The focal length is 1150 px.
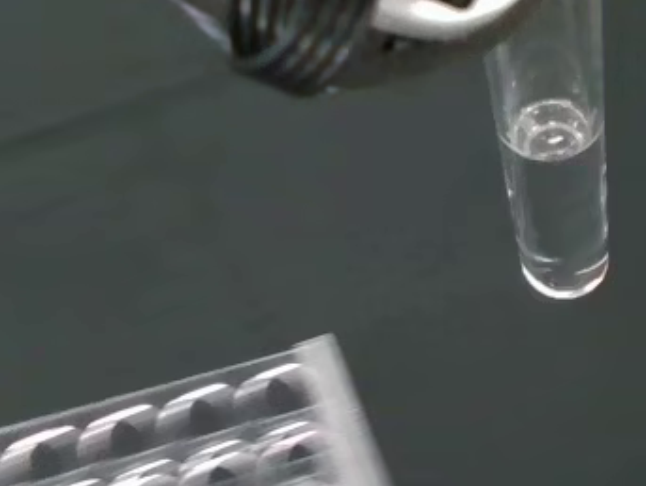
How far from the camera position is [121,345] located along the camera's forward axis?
44.6 cm

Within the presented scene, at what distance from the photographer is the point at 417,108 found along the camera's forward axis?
52.1 cm

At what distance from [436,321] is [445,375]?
0.025m

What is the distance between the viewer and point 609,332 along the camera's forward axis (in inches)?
17.16

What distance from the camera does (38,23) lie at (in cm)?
57.2

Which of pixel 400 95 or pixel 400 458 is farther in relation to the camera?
pixel 400 95

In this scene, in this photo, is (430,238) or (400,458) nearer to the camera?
(400,458)

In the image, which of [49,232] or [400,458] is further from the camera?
[49,232]

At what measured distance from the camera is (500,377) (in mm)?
426

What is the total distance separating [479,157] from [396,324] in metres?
0.097

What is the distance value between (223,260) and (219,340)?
4.0cm

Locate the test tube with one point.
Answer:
(554, 185)

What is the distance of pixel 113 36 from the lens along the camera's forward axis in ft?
1.846

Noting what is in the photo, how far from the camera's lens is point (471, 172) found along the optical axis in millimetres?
493

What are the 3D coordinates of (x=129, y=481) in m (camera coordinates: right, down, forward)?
(-0.069, 0.084, 0.404)

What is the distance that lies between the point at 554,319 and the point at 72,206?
0.681 feet

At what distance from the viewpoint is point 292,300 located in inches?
17.89

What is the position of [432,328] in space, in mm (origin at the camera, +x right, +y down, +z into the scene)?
(42, 33, 442)
